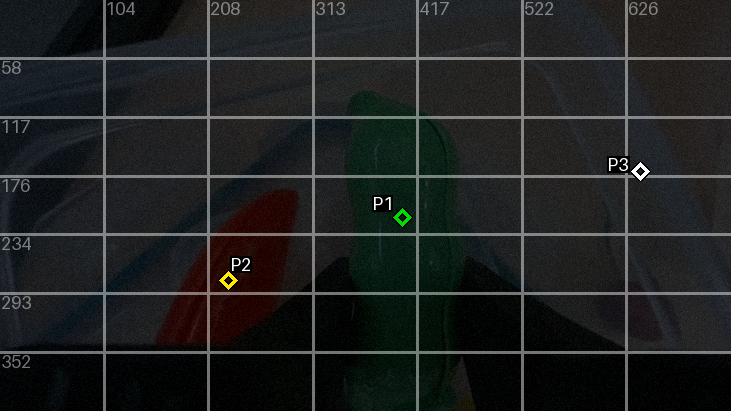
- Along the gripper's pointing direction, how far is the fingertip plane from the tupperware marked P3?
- about 3.5in
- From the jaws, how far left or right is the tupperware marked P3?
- 5.1in to the right
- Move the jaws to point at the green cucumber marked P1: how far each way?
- 0.1in to the left; 1.0in up
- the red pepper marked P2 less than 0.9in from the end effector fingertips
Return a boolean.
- false
